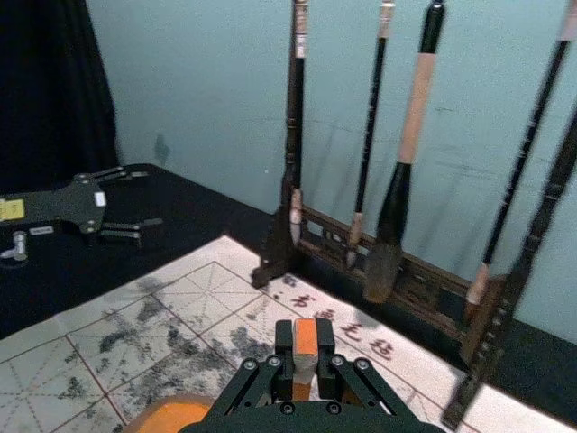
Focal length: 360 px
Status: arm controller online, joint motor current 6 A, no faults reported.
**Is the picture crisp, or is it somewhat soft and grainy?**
The picture is somewhat soft and grainy.

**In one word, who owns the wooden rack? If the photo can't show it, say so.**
Unknown

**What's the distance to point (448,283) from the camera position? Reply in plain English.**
It's roughly 30.4 cm from the lens.

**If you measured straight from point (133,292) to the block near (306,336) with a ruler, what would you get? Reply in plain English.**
roughly 35.5 cm

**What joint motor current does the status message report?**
The reported joint motor current is 6 A.

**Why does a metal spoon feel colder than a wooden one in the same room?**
Metal conducts heat away from your hand faster than wood does.

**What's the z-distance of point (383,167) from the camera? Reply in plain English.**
Around 45.6 cm.

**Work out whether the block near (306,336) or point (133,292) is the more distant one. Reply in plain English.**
Point (133,292) is deeper.

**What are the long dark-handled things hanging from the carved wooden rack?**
Calligraphy brushes

